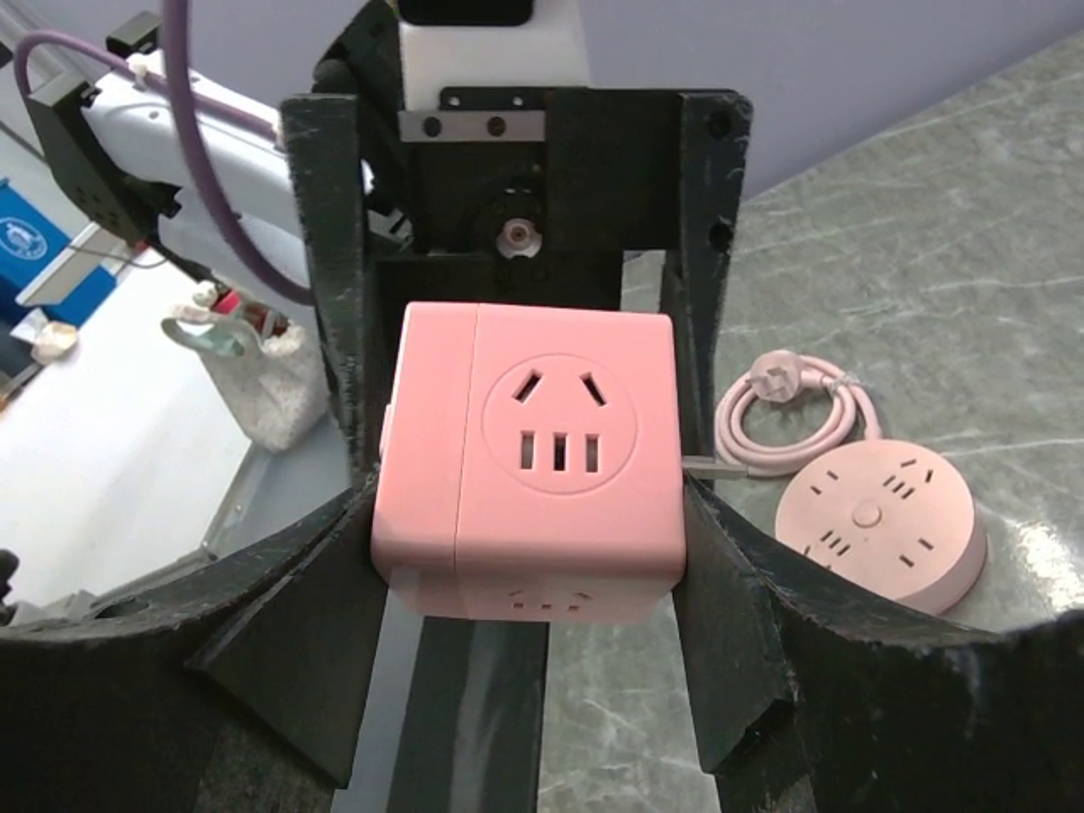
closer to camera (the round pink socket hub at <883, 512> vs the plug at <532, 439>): plug
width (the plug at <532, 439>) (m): 0.06
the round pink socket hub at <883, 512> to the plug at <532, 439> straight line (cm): 29
